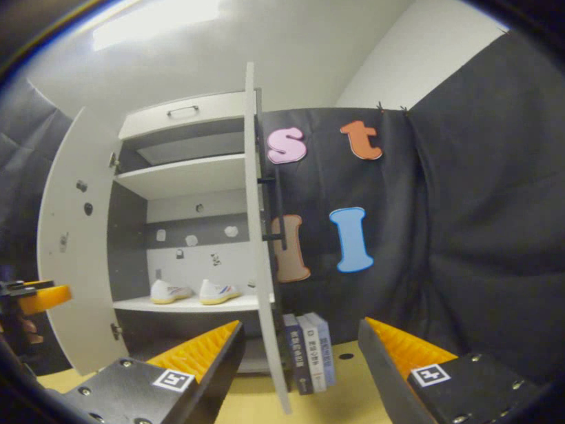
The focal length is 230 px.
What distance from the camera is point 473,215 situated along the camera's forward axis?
2.119 feet

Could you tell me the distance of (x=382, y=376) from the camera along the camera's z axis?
0.243 feet

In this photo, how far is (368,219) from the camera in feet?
3.103

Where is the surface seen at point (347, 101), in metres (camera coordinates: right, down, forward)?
(0.650, -1.341, 1.977)

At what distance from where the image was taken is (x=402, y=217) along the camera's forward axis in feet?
2.991

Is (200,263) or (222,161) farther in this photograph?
(200,263)

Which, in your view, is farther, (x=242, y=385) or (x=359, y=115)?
(x=359, y=115)

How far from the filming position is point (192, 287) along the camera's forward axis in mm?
768

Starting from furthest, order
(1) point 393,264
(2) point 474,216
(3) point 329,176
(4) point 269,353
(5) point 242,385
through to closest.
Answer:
(3) point 329,176
(1) point 393,264
(2) point 474,216
(5) point 242,385
(4) point 269,353

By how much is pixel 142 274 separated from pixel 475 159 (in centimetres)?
145.3

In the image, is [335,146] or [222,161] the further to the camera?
[335,146]

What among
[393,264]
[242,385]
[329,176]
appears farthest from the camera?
[329,176]

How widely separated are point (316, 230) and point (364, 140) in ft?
1.968

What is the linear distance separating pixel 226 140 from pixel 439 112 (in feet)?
3.374

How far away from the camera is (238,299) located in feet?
2.049

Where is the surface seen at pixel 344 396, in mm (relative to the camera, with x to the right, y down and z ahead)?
(165, 590, 396)

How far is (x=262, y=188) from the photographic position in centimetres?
56.3

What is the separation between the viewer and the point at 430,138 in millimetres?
887

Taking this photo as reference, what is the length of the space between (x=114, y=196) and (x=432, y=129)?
142.4 cm

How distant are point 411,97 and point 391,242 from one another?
3.501 feet

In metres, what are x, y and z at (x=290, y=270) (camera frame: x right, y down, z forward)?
(0.032, 0.281, 0.901)

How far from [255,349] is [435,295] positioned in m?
0.878

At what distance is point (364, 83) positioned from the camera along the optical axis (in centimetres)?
162.4
